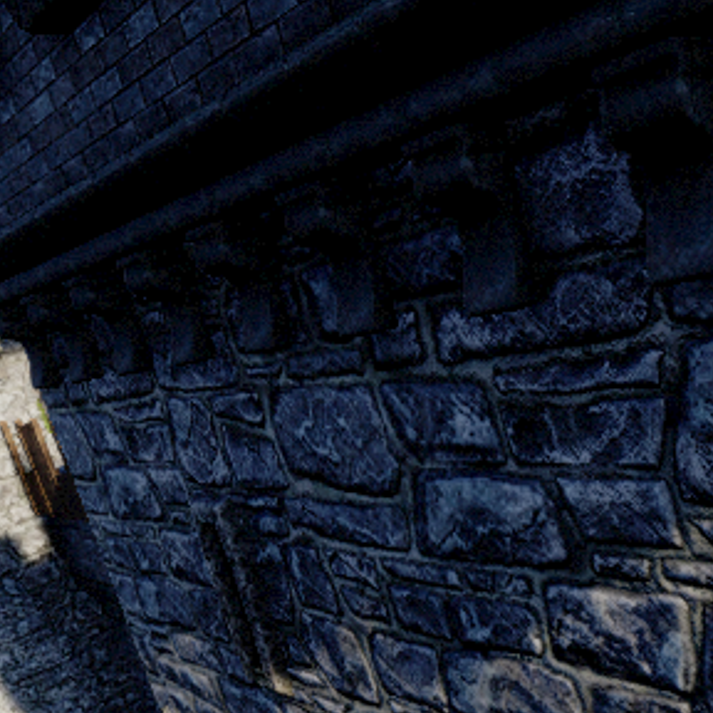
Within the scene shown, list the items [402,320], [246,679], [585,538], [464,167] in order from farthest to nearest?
1. [246,679]
2. [402,320]
3. [585,538]
4. [464,167]

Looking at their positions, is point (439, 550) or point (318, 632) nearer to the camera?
point (439, 550)

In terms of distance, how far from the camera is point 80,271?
21.4ft

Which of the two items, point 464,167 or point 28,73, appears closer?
point 464,167

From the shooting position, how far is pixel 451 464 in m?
4.61

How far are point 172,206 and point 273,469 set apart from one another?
1.97 metres

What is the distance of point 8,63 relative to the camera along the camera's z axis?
6179 mm

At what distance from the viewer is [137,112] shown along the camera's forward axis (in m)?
5.15

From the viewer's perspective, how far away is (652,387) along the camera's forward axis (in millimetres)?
3543

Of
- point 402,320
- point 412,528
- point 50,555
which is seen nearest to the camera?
point 402,320

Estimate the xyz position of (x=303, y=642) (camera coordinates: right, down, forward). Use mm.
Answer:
(-444, 2426, 6412)

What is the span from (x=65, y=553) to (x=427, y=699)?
15375 mm

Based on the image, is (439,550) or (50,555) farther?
(50,555)

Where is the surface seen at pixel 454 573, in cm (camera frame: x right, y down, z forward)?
(62, 138, 482)

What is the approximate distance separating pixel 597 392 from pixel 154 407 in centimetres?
448

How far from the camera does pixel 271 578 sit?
650cm

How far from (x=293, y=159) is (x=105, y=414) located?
14.7ft

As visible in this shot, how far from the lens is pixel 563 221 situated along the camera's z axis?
12.2 ft

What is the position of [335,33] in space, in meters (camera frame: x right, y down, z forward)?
(-0.07, -1.34, 3.73)

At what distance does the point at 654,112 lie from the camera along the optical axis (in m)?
2.93

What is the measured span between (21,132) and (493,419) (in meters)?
4.23

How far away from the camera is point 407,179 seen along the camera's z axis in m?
4.35

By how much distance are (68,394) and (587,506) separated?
613cm
